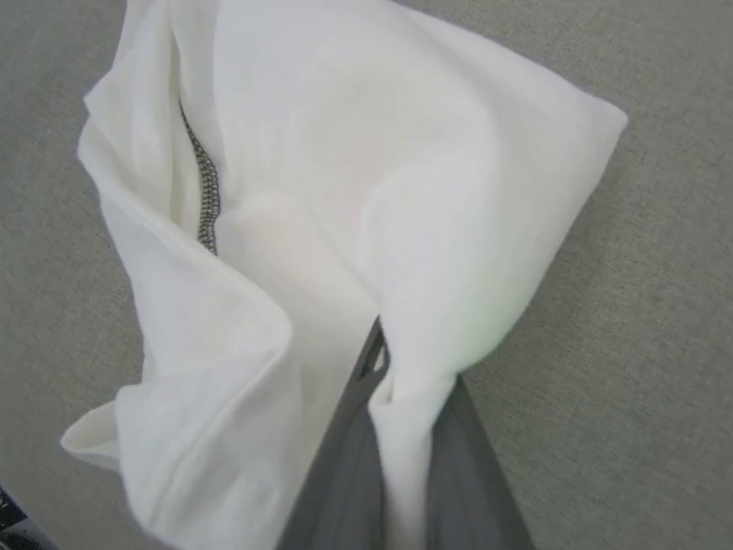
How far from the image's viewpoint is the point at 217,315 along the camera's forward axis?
13.2 centimetres

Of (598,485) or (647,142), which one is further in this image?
(647,142)

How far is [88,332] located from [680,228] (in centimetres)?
27.6

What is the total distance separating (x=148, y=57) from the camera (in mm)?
169

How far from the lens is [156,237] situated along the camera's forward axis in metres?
0.142

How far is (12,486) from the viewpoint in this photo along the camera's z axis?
0.177m

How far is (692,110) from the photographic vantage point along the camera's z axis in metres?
0.171

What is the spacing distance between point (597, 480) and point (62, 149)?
0.975ft

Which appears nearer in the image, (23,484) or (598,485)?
(598,485)

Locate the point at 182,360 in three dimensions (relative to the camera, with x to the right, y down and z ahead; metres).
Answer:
(-0.063, 0.030, 0.135)

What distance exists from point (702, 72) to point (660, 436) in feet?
0.614

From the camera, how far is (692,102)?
172mm

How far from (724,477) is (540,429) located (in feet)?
0.241

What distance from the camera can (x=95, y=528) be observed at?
0.540ft

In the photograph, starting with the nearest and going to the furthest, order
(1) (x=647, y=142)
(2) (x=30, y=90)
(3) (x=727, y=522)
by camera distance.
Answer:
(3) (x=727, y=522), (1) (x=647, y=142), (2) (x=30, y=90)

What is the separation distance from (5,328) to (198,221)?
11.6cm

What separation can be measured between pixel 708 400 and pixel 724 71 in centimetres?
17.2

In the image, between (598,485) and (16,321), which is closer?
(598,485)

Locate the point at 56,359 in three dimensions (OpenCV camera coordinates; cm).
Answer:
(-14.2, 3.9, 18.3)

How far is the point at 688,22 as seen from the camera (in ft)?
0.594

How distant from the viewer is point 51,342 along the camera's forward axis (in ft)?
0.606

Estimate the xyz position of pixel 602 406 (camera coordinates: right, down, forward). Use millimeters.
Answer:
(93, 52, 138)

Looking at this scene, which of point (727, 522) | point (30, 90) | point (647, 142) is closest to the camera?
point (727, 522)
